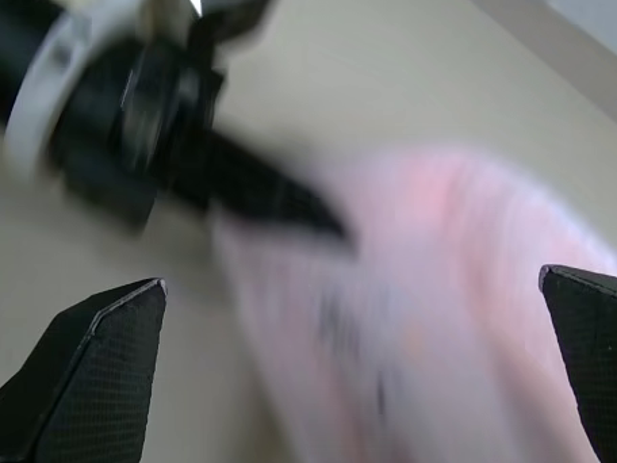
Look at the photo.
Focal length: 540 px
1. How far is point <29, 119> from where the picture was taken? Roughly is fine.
145 millimetres.
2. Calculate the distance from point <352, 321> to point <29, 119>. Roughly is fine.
123 millimetres.
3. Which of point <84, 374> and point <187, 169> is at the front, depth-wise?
Point <84, 374>.
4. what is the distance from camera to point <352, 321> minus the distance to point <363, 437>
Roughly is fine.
33 millimetres.
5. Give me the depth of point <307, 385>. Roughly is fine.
174 millimetres.
